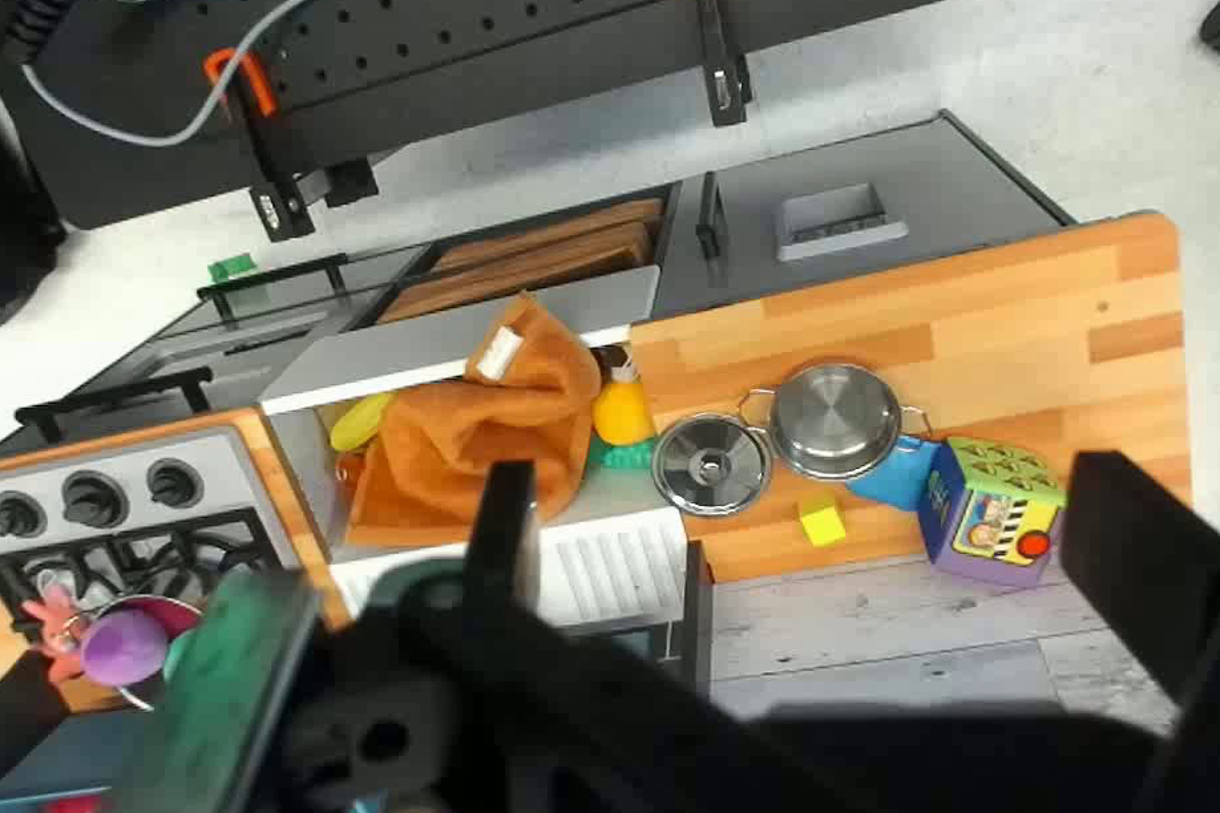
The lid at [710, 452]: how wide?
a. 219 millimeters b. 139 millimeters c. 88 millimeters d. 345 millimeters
c.
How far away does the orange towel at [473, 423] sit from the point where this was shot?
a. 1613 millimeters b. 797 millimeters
b.
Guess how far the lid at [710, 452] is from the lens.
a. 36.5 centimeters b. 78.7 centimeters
b.
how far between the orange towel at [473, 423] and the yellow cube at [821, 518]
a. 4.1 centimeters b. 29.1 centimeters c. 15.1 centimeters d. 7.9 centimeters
b.
